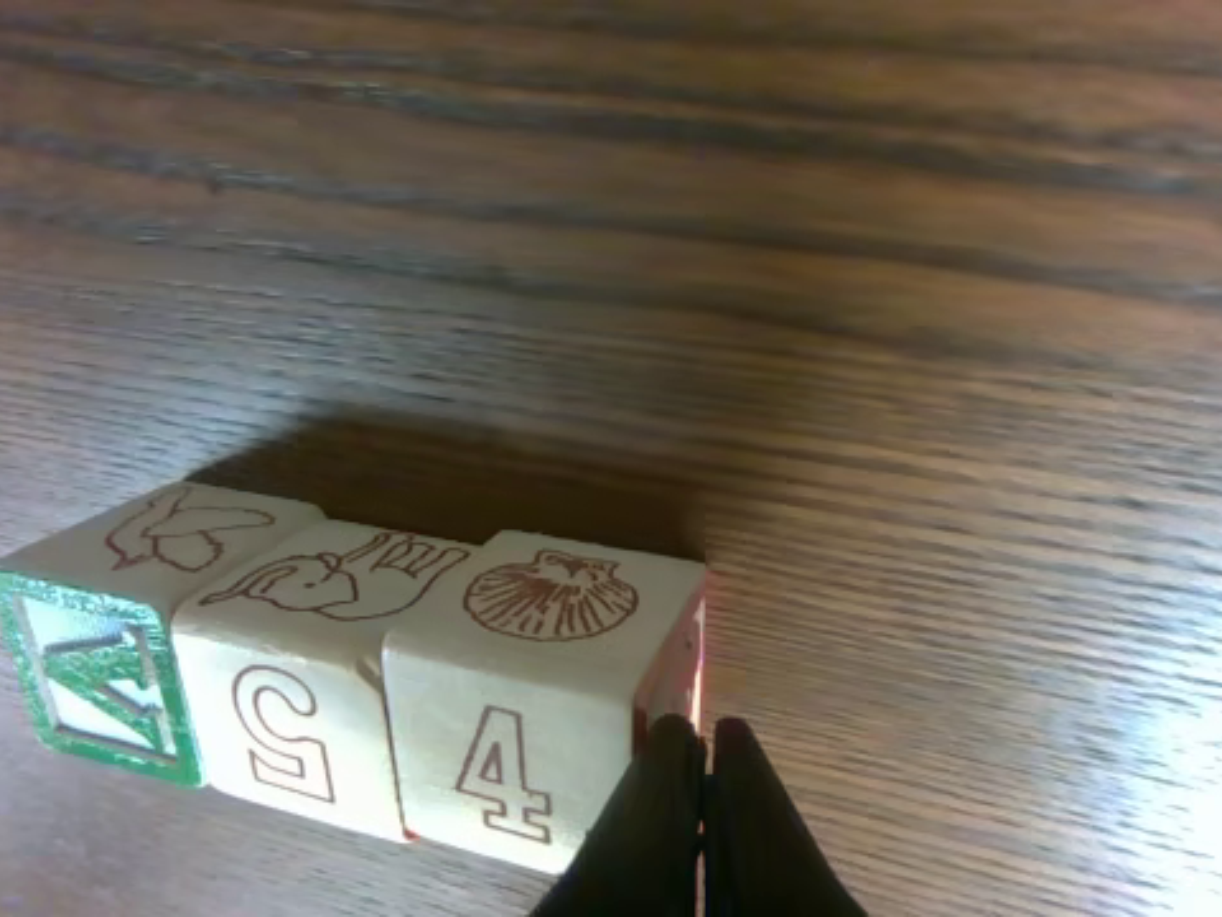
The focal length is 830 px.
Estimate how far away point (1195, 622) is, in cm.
9.6
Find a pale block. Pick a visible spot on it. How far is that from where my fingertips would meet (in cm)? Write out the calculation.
Where the fingertips would meet: at (696, 759), depth ≈ 9.5 cm
Pale block: at (278, 632), depth ≈ 9.7 cm
Forward = object depth − fingertip depth = 9.7 − 9.5 = 0.2 cm
Right of the fingertips ≈ -4.9 cm
Down from the fingertips ≈ -1.4 cm
Straight-line distance = √(forward² + right² + down²) = √(0.2² + (-4.9)² + (-1.4)²) = 5.1 cm
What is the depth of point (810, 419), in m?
0.10
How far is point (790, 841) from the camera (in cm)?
6.4
